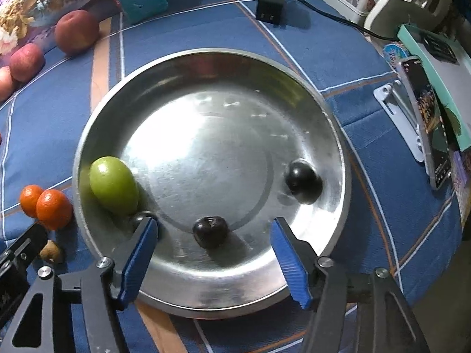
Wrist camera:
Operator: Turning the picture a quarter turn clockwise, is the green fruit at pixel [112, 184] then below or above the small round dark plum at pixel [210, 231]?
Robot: above
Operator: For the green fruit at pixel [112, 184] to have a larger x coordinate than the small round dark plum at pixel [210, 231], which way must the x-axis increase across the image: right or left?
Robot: left
